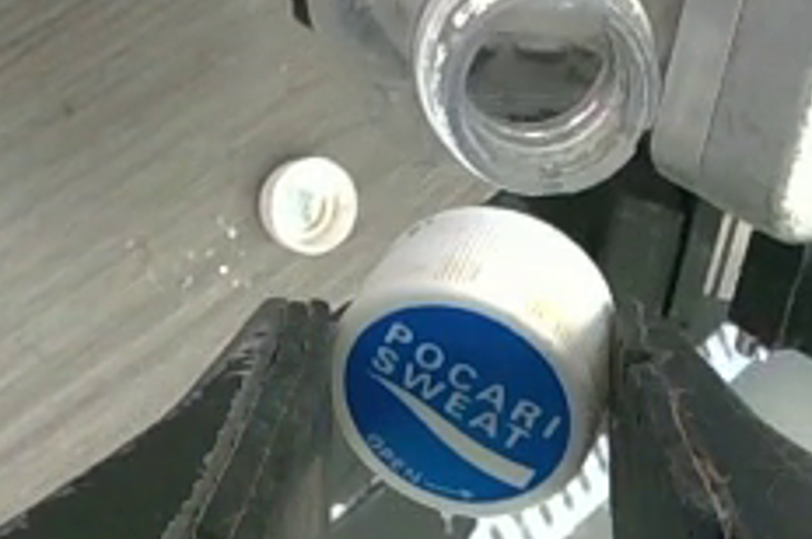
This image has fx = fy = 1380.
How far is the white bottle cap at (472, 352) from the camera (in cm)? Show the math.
True size ≈ 3.1 cm
Edge pixels: (472, 208), (472, 516)
Size in pixels = 516 - 208 = 308 px
Depth = focal length × true size / size in pixels = 1380 × 3.1 / 308 = 13.9 cm
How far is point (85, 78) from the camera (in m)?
0.411
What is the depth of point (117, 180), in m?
0.417
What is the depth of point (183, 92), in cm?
42.9
